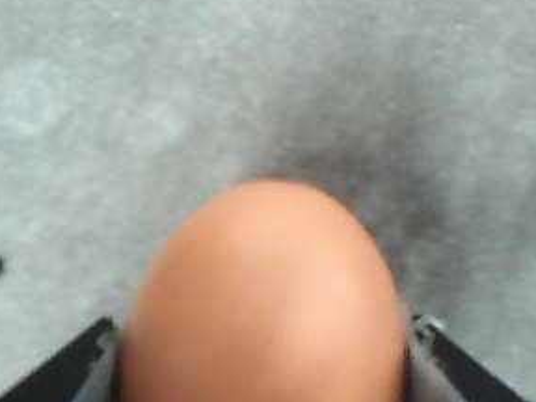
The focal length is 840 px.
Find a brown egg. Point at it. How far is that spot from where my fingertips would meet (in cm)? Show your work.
Where the fingertips would meet: pixel (271, 339), depth ≈ 13.4 cm
Brown egg: pixel (263, 348), depth ≈ 10.7 cm
Ahead = object depth - fingertip depth = 10.7 - 13.4 = -2.7 cm
Right of the fingertips ≈ -0.1 cm
Down from the fingertips ≈ -0.4 cm
Straight-line distance = √(ahead² + right² + down²) = √((-2.7)² + (-0.1)² + (-0.4)²) = 2.7 cm
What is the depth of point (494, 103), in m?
0.144
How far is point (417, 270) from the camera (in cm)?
14.4
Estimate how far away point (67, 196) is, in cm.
15.1
